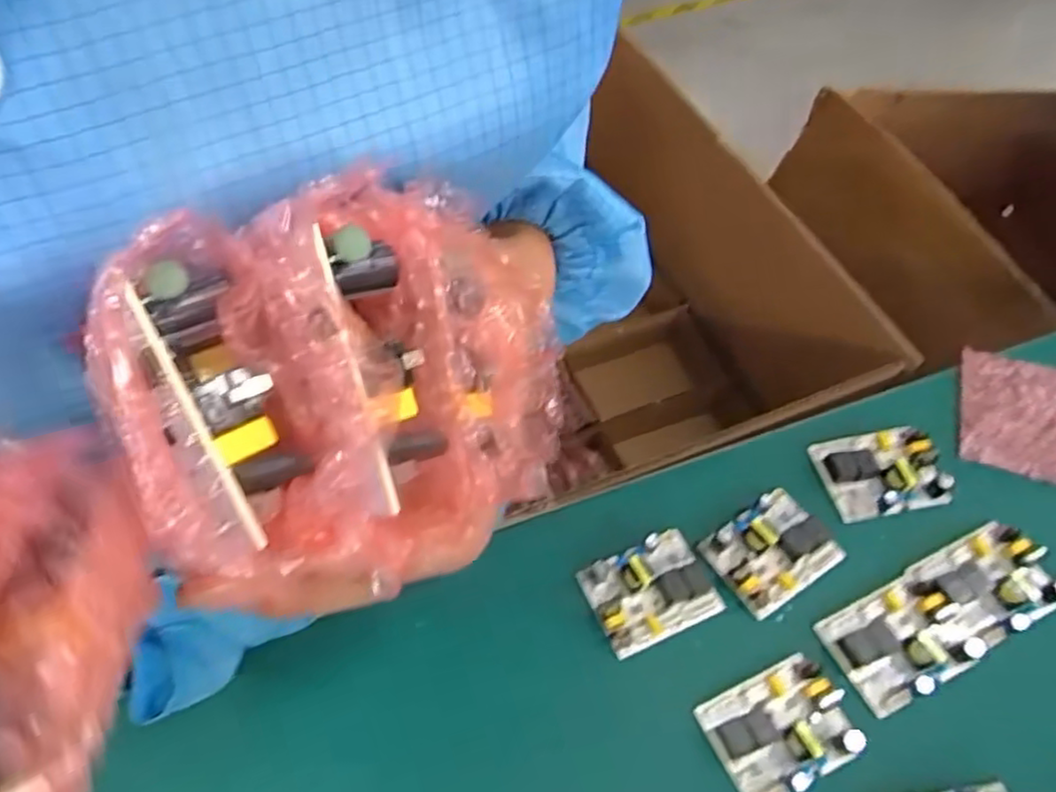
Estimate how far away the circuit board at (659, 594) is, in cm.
46.7
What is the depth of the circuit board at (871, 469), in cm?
50.9
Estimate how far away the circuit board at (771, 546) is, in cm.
48.1
